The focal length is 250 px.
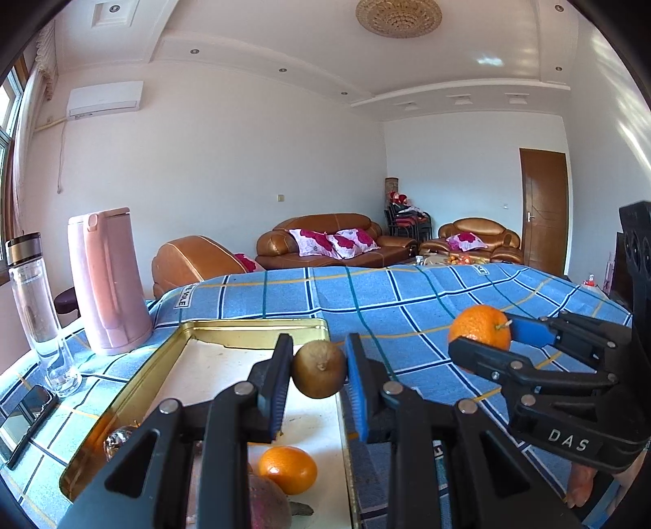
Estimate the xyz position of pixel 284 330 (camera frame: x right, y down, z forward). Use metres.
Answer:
(-0.044, 0.067, 0.312)

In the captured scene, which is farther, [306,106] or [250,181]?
[306,106]

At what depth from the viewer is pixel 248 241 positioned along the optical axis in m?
2.74

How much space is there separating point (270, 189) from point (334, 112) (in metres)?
1.81

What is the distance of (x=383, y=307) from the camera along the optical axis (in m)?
0.41

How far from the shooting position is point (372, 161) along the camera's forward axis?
13.366 feet

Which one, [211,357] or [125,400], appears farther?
[211,357]

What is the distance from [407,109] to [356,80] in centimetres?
125.5

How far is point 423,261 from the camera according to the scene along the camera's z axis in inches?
73.90

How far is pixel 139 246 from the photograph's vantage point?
189.4 centimetres

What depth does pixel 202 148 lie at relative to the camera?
6.990 ft

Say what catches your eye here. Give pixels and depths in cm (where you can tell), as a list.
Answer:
- gold tray (252, 326): 31.3 cm
- phone (27, 419)
- brown kiwi (320, 368): 10.0 cm
- pink kettle (108, 281): 24.4 cm
- clear glass bottle (35, 297)

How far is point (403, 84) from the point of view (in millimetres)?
2743

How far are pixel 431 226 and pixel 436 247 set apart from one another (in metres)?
1.01

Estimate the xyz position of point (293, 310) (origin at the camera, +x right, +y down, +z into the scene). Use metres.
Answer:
(-0.040, 0.053, 0.404)

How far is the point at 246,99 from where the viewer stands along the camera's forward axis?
230.4 centimetres

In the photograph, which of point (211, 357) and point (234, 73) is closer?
point (211, 357)

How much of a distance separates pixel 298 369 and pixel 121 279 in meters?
0.36
